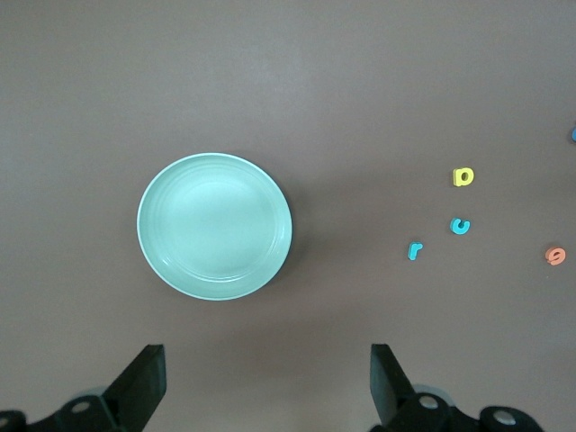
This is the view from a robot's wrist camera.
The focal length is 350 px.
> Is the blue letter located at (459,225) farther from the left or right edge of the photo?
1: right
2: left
2
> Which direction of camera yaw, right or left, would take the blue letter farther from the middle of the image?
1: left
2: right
1
